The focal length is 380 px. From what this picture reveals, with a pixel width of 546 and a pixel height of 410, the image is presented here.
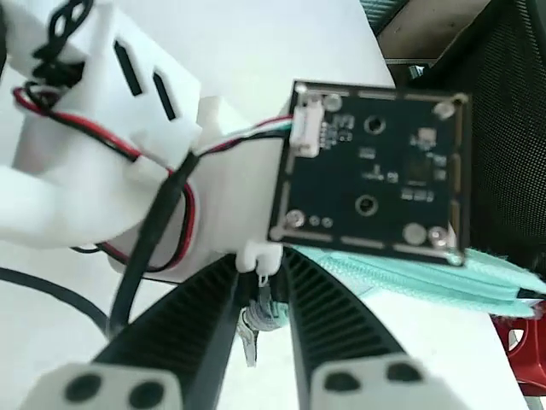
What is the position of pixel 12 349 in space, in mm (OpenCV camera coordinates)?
(-171, 91, 243)

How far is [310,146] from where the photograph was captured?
0.12 m

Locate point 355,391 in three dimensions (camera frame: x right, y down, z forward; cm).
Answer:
(1.4, 3.6, 7.4)

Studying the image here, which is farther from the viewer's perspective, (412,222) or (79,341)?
(79,341)

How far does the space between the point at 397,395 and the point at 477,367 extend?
0.45 metres

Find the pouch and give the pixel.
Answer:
(410, 278)

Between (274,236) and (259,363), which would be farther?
(259,363)

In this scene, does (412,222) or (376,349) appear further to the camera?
(412,222)

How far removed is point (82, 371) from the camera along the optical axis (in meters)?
0.07

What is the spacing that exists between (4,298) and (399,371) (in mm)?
266

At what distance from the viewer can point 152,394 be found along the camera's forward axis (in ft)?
0.24

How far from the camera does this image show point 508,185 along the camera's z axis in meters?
0.62

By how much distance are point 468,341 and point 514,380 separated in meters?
0.09

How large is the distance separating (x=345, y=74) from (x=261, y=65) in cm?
11.6

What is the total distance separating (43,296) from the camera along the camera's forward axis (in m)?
0.26

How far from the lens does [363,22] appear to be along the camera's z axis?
51.3 centimetres

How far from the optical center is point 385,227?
115 mm

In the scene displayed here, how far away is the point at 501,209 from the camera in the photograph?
64.5 centimetres
